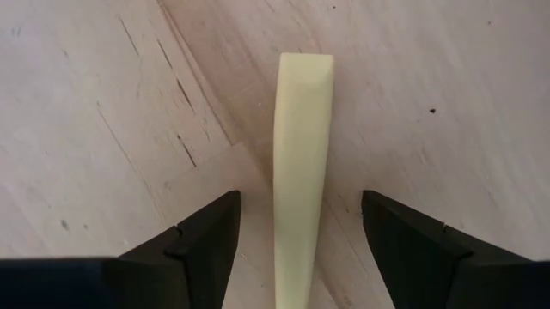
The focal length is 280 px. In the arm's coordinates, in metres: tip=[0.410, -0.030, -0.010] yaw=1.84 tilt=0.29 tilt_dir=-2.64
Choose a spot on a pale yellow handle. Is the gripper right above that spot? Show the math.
Pale yellow handle: pixel (300, 172)
Spot straight below the gripper: (302, 205)
Gap right in the image ≈ -0.001 m
Gap up in the image ≈ 0.014 m
Image right, in the arm's axes = (cos(yaw), sin(yaw)) = (cos(1.84), sin(1.84)) = (-0.266, 0.964)
Image up, in the arm's axes = (-sin(yaw), cos(yaw)) = (-0.964, -0.266)
Move = gap right × image right + gap up × image up = -0.001 × (-0.266, 0.964) + 0.014 × (-0.964, -0.266) = (-0.013, -0.005) m
Target = tip + move = (0.410, -0.030) + (-0.013, -0.005) = (0.397, -0.035) m
Length of the move = √((-0.013)² + (-0.005)²) = 0.014 m
Lined up (within 0.02 m)? 0.014 < 0.02, so yes
